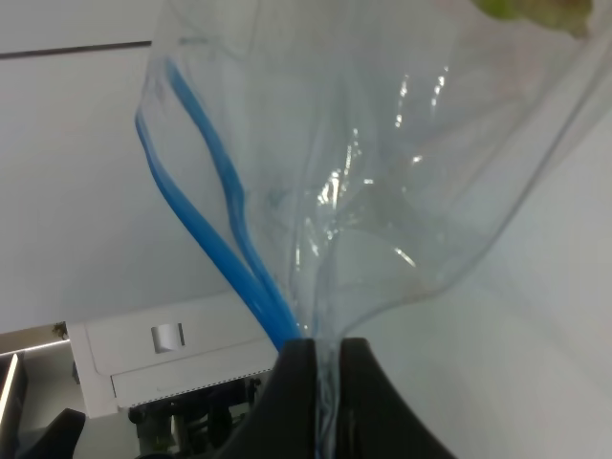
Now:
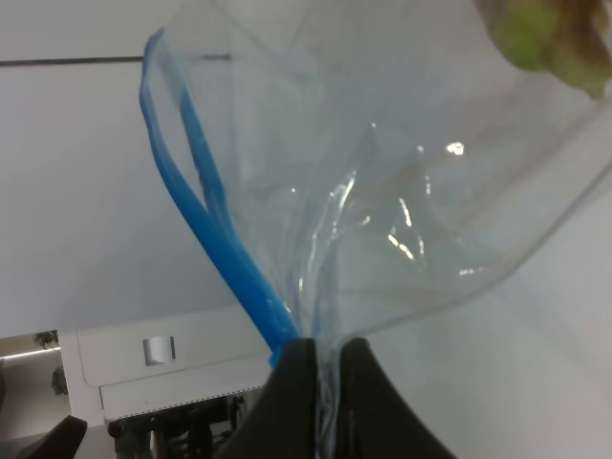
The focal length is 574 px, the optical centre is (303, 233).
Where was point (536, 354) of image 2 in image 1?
[515, 335]
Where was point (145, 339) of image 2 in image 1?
[153, 327]
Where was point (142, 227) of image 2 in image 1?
[136, 217]
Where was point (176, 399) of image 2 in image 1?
[187, 385]
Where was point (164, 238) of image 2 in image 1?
[160, 227]
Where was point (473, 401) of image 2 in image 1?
[458, 383]
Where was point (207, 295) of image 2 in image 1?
[207, 281]
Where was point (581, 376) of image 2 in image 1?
[559, 357]
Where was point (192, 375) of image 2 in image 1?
[202, 360]
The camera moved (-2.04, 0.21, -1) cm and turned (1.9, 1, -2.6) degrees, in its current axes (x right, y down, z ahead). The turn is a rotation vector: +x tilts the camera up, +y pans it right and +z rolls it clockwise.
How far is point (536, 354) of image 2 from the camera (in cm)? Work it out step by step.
Match in image 1: (515, 335)
Lens distortion: small
With the camera's turn undone = (515, 335) rotated by (-1.9, -1, 2.6) degrees = (500, 363)
Shift in x = 500 − 536 = -36 px
Pixels from centre = 500 − 303 = 197 px
Depth = (focal length × move right − pixels from centre × move ahead) ÷ shift = (574 × (-2.04) − 197 × (-1)) ÷ (-36) = (-1170.96 − (-197)) ÷ (-36) = -973.96 ÷ (-36) = 27.1 cm
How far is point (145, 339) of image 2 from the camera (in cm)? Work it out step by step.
Match in image 1: (153, 327)
Lens distortion: small
With the camera's turn undone = (153, 327) rotated by (-1.9, -1, 2.6) degrees = (137, 340)
Shift in x = 137 − 145 = -8 px, too small to triangulate
Depth by eye ≈ 153.5 cm
